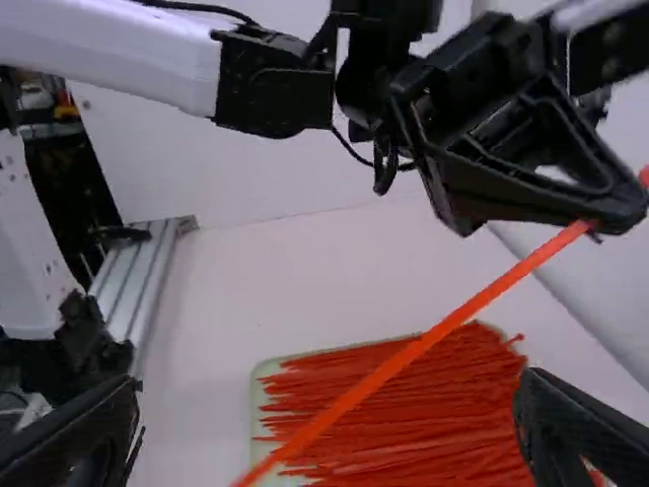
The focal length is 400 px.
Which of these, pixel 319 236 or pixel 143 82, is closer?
pixel 143 82

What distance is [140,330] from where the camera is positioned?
1.969ft

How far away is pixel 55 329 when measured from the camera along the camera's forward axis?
1.243 feet

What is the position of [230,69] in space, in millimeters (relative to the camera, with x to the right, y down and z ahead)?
(-58, -110, 243)

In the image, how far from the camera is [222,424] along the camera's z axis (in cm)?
50.2

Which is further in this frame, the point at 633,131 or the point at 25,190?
the point at 633,131

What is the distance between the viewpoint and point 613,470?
6.5 cm

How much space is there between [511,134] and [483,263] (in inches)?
23.57

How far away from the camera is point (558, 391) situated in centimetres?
7.9

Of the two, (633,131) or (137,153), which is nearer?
(633,131)

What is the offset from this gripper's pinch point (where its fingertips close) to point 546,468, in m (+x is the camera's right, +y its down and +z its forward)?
(0.046, 0.012, -0.012)

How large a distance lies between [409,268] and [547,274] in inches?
9.46

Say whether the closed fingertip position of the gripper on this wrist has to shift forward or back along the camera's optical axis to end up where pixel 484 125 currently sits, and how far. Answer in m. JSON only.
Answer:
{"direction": "forward", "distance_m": 0.087}

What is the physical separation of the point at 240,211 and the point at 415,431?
602 millimetres

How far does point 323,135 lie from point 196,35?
0.62 m

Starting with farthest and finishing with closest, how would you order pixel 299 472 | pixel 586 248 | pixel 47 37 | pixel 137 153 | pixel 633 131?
pixel 137 153, pixel 586 248, pixel 633 131, pixel 299 472, pixel 47 37

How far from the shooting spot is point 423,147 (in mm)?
193

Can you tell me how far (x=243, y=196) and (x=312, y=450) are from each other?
0.57 meters

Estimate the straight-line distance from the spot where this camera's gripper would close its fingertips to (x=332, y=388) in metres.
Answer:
0.46

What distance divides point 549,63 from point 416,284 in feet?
1.72

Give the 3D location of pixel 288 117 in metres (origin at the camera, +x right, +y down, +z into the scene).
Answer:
(-0.024, -0.084, 0.255)

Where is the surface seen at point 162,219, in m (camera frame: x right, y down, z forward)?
(-0.360, -0.063, 0.875)

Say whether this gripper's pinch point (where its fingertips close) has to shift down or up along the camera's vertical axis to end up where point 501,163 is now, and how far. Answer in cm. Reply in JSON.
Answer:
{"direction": "up", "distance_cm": 7.1}

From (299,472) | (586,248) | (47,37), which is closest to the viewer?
(47,37)

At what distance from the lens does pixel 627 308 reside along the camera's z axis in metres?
0.54

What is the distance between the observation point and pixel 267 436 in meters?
0.48

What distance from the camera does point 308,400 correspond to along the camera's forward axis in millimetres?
517
